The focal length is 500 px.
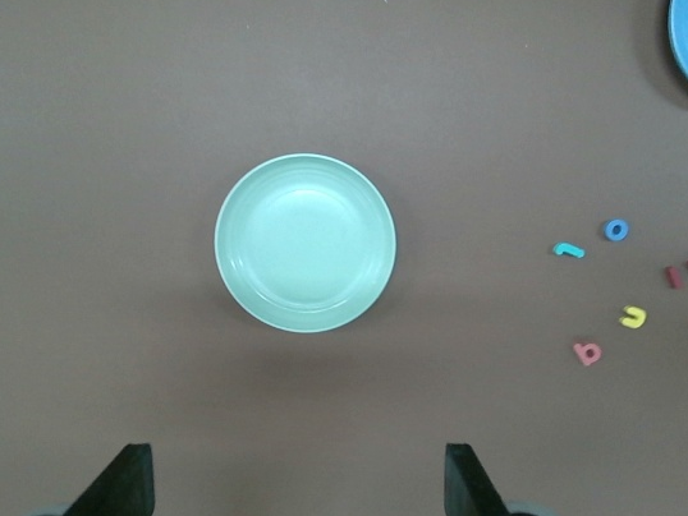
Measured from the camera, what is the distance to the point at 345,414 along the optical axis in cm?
59.7

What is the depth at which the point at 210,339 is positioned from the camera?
1.893 feet

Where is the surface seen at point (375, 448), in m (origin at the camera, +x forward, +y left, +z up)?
(0.605, -0.038, -0.235)

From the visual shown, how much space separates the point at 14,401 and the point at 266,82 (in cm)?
48.2

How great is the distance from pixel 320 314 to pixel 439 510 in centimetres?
30.0

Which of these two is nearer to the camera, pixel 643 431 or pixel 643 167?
pixel 643 167

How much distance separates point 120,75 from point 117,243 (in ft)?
0.601

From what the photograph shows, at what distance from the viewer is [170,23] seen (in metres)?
0.525

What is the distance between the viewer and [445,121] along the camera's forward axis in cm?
55.2

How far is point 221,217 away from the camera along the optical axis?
53.4 centimetres

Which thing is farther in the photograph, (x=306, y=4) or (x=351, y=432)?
(x=351, y=432)

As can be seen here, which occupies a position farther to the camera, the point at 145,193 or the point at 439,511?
the point at 439,511

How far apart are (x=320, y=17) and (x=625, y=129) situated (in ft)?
1.183

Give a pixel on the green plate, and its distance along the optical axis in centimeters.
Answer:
[306,243], 56.2 centimeters

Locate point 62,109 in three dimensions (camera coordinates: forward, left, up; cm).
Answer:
(53.3, 30.8, 16.3)

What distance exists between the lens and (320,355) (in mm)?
585

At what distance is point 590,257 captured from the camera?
58.2 centimetres

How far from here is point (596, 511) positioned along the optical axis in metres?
0.629
